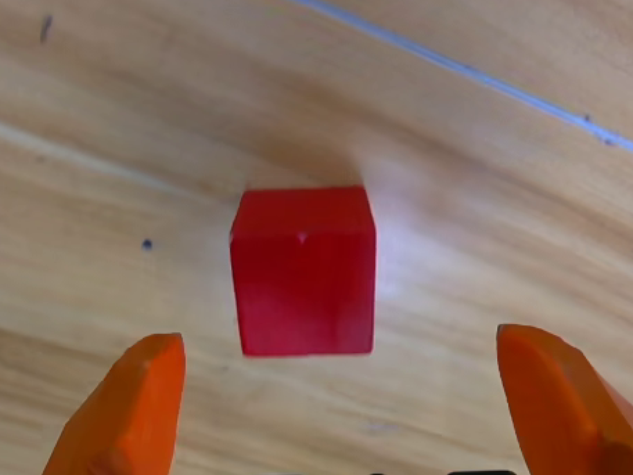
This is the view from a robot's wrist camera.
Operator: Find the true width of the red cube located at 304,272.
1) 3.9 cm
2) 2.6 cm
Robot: 1
